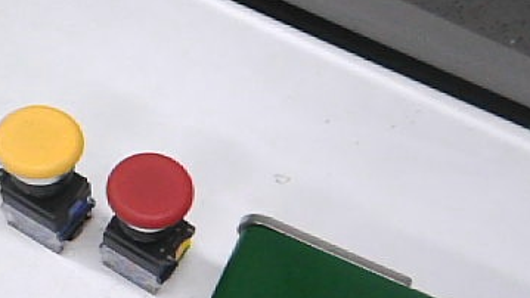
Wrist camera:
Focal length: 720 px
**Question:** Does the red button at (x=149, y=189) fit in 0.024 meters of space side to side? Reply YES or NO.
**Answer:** NO

